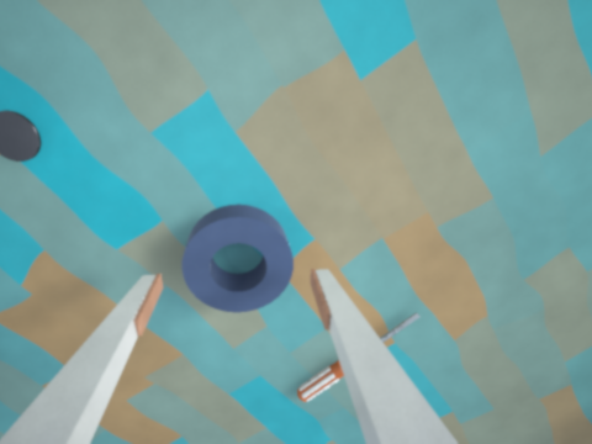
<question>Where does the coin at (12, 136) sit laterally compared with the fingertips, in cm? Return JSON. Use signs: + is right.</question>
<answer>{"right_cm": -11.0}</answer>
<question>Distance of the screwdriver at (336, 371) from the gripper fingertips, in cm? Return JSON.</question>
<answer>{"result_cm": 12.6}</answer>
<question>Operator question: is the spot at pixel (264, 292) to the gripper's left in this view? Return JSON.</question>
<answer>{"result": false}</answer>
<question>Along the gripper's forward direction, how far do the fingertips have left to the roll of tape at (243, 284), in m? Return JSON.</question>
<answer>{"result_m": 0.022}</answer>
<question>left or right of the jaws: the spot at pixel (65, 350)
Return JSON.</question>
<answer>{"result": "left"}</answer>
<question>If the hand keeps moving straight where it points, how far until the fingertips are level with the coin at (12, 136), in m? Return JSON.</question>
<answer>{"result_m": 0.025}</answer>
